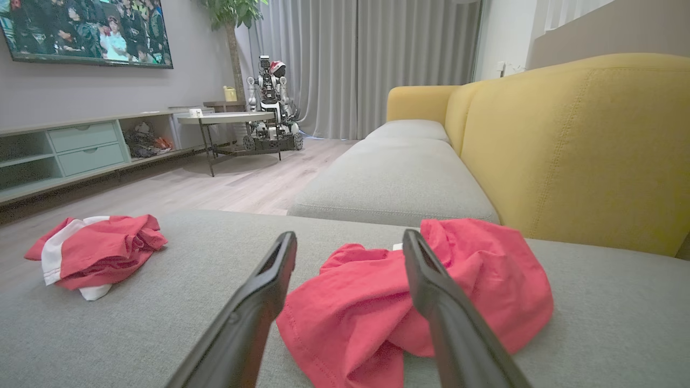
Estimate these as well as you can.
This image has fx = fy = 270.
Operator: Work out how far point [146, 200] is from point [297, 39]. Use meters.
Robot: Around 2.92 m.
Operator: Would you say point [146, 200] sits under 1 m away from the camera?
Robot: No.
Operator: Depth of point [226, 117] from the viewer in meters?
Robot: Around 2.03 m.
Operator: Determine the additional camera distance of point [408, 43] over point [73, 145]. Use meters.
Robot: Around 1.55 m.
